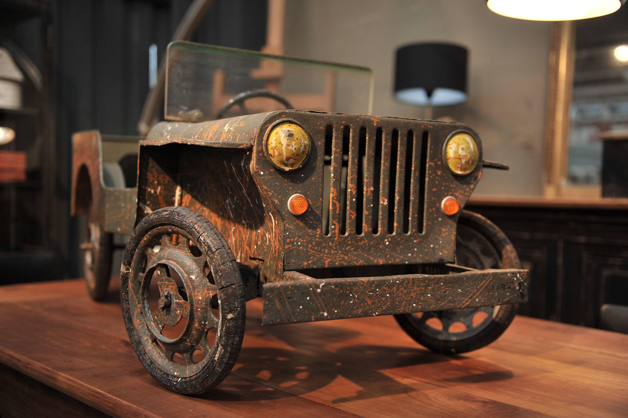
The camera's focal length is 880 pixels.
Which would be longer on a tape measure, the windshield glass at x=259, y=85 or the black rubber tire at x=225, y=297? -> The windshield glass.
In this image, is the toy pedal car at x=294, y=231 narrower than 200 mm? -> No.
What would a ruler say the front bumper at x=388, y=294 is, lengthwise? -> Approximately 348 mm.
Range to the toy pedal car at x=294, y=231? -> Approximately 1198 mm.
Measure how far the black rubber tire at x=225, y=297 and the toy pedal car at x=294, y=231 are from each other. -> Approximately 144 mm.
